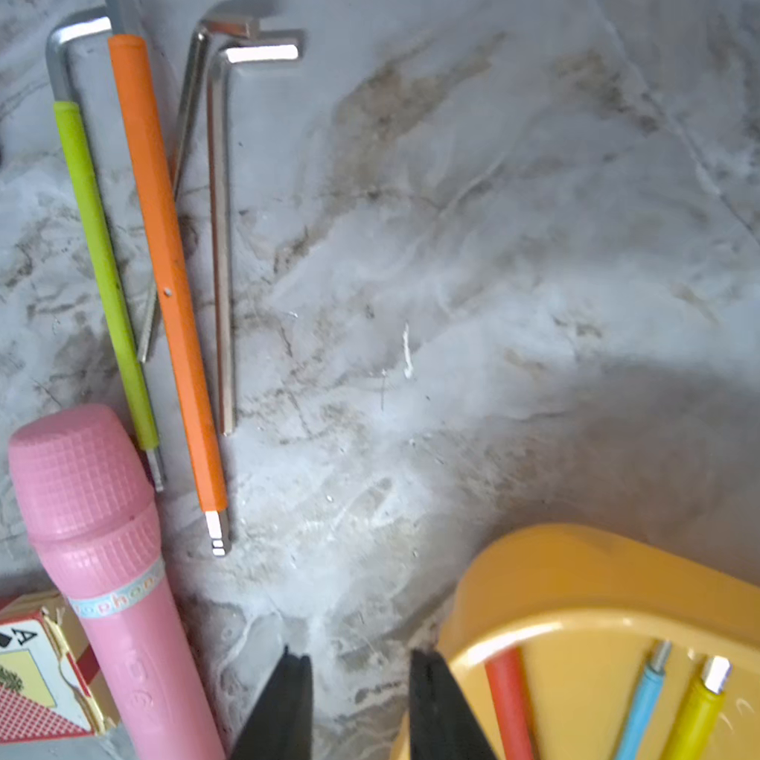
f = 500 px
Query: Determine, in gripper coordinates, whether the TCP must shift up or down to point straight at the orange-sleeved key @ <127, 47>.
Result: Up
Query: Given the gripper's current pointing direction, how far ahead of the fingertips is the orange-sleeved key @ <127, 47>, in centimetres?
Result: 12.1 centimetres
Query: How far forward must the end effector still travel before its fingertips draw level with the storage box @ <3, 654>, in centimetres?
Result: 9.5 centimetres
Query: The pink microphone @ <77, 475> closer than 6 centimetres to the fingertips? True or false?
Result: False
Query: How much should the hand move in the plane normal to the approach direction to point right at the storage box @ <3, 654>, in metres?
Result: 0.170 metres left, 0.119 metres down
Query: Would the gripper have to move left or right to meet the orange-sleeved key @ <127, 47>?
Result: Left
